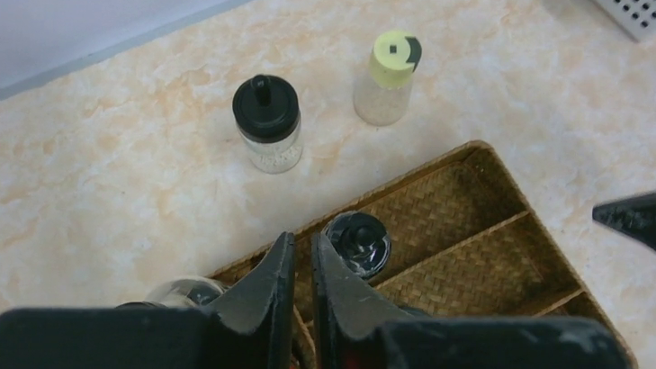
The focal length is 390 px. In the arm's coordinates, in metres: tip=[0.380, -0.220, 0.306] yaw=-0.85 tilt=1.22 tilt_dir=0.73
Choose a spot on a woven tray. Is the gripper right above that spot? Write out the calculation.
Woven tray: pixel (477, 264)
Spot straight below the gripper: (309, 299)
Gap right in the picture ≈ 0.182 m
Gap up in the picture ≈ 0.038 m
Picture right, in the arm's axes = (cos(yaw), sin(yaw)) = (cos(-0.85), sin(-0.85)) = (0.660, -0.751)
Picture up, in the arm's axes = (-sin(yaw), cos(yaw)) = (0.751, 0.660)
Move = gap right · picture right + gap up · picture up = 0.182 · (0.660, -0.751) + 0.038 · (0.751, 0.660) = (0.149, -0.112) m
Target = tip + move = (0.380, -0.220) + (0.149, -0.112) = (0.529, -0.332) m
Distance to move = √(0.149² + (-0.112)²) = 0.186 m
Lined up (within 0.02 m)? 0.186 ≥ 0.02, so no
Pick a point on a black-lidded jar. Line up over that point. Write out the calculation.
Black-lidded jar: pixel (265, 101)
Spot straight below the gripper: (309, 299)
Gap right in the picture ≈ -0.038 m
Gap up in the picture ≈ 0.164 m
Picture right, in the arm's axes = (cos(yaw), sin(yaw)) = (cos(-0.85), sin(-0.85)) = (0.660, -0.751)
Picture up, in the arm's axes = (-sin(yaw), cos(yaw)) = (0.751, 0.660)
Move = gap right · picture right + gap up · picture up = -0.038 · (0.660, -0.751) + 0.164 · (0.751, 0.660) = (0.098, 0.137) m
Target = tip + move = (0.380, -0.220) + (0.098, 0.137) = (0.478, -0.083) m
Distance to move = √(0.098² + 0.137²) = 0.168 m
Lined up already (within 0.02 m)? 0.168 ≥ 0.02, so no
